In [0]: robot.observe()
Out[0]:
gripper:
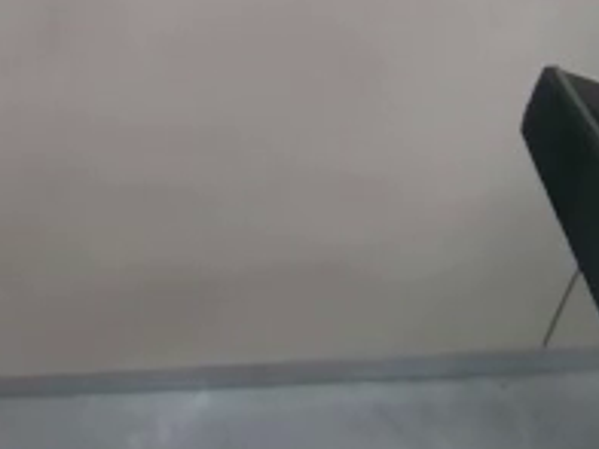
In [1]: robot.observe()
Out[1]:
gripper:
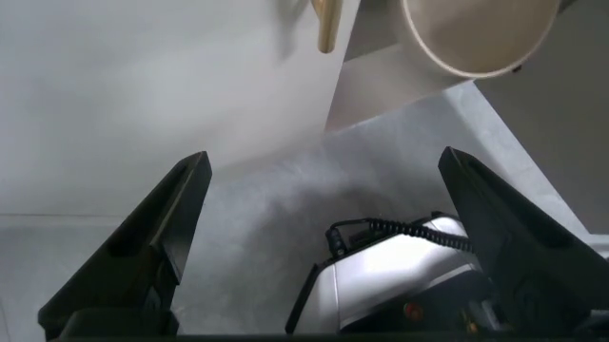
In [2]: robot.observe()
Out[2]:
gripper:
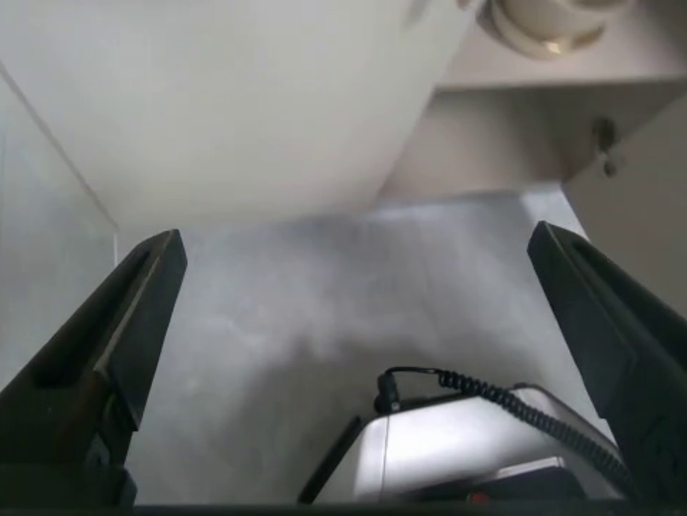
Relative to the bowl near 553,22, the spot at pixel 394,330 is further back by 315 mm.
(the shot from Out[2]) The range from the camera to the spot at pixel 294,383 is 771 mm.
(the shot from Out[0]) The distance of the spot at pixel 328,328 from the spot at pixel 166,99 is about 259 mm.
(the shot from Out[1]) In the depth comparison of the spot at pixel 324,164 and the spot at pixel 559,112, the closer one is the spot at pixel 559,112.
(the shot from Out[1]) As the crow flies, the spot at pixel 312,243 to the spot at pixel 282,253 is 73 mm.
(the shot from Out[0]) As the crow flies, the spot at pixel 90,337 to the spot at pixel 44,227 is 125 mm.
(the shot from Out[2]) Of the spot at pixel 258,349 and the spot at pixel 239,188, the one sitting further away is the spot at pixel 258,349.
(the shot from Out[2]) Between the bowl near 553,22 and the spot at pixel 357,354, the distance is 553 mm.
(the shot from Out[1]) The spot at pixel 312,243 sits 719 mm from the camera.
